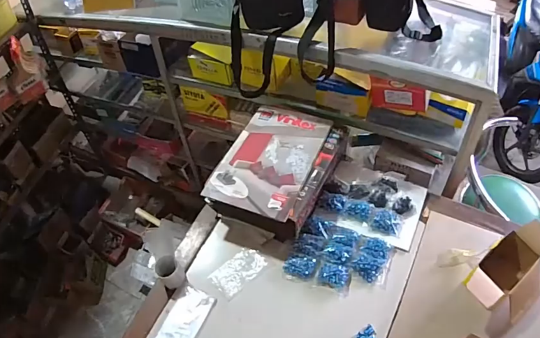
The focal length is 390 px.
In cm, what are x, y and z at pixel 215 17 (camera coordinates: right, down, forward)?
(-15.4, -40.2, 98.9)

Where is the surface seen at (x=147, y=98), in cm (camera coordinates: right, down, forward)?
(-58.6, -33.5, 179.2)

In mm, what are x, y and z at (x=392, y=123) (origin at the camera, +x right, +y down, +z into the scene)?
(353, -136, 1095)

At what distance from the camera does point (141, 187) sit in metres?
1.855

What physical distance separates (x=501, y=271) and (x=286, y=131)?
2.082ft

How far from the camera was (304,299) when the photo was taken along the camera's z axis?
817 millimetres

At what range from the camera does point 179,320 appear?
2.658 feet

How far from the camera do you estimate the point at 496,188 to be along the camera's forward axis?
147.7 cm

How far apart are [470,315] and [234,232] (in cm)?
58.9

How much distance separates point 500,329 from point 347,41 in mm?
857

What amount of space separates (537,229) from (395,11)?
633mm

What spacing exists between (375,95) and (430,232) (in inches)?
15.04

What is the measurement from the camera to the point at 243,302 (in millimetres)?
831

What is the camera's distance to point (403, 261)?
0.855m

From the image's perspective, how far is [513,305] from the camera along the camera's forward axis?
68.2 centimetres

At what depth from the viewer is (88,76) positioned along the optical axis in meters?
2.219

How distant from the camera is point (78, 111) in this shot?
179.5 cm
